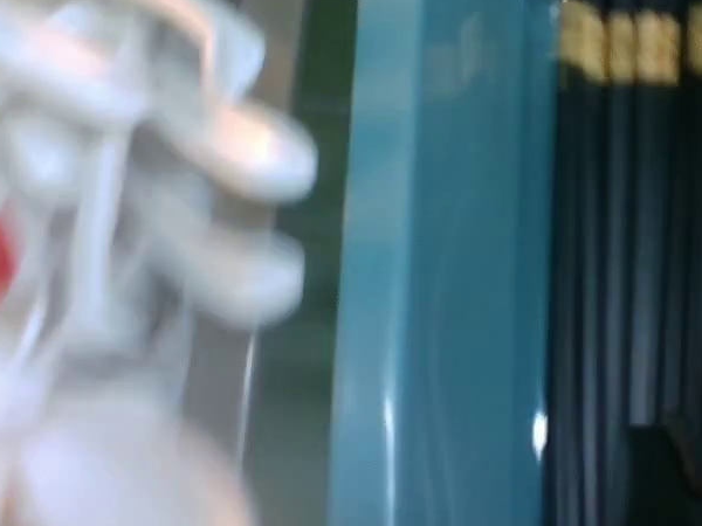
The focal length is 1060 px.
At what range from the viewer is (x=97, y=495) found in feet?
0.675

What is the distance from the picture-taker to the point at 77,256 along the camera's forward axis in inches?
8.79

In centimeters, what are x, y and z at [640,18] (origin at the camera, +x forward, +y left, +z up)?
(29.8, -8.3, 7.1)

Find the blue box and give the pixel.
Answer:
(428,254)

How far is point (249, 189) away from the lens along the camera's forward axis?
0.726ft

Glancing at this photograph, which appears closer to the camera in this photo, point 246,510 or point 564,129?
point 246,510

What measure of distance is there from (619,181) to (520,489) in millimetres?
86

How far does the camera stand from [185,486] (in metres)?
0.205

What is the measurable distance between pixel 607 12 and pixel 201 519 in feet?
0.612

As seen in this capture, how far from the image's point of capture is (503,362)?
0.268m

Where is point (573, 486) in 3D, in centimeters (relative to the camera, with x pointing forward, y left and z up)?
(26.6, -5.6, -5.7)

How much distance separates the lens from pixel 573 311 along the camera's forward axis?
0.278 metres

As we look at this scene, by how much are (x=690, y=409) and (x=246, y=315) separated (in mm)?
118

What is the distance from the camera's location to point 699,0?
0.971 feet

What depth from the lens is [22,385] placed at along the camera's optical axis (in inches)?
8.37

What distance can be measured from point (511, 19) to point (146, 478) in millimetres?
163

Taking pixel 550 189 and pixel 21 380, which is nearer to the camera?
pixel 21 380
